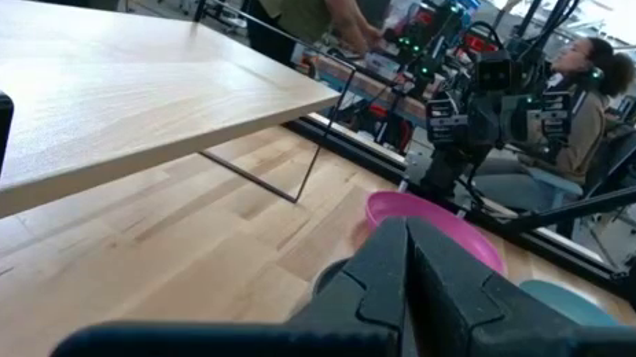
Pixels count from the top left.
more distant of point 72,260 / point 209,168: point 209,168
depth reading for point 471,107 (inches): 22.1
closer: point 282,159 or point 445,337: point 445,337
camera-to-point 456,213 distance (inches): 28.6
